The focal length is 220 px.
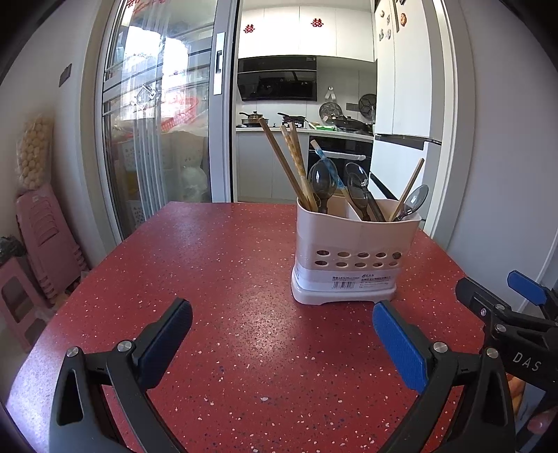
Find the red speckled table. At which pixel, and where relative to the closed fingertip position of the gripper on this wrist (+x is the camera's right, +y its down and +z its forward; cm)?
(209,279), offset (-11.2, 3.0, 19.0)

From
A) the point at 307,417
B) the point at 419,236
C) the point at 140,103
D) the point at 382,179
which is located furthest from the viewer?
the point at 382,179

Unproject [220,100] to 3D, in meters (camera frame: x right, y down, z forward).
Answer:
(-0.178, -0.401, 0.515)

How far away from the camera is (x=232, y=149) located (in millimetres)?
617

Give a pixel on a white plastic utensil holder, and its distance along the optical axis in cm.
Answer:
(352, 251), 23.8 cm

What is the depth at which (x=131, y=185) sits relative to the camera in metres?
0.776

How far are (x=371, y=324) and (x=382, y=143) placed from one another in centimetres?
115.1

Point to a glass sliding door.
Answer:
(157, 122)

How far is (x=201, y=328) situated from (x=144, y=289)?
13.2cm

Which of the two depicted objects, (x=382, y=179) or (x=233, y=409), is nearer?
(x=233, y=409)

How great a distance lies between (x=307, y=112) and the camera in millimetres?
2077

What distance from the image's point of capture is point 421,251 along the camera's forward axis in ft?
1.333

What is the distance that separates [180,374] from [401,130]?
105.1cm

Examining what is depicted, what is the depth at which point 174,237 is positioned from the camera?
0.437 metres

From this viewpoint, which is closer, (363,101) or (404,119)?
(404,119)

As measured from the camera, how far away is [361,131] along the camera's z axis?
174.1 centimetres

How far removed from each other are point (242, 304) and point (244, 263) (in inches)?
3.76

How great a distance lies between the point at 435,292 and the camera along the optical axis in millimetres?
291

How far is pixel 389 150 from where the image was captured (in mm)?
937

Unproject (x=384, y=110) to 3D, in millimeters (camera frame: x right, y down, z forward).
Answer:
(594, -738, 980)
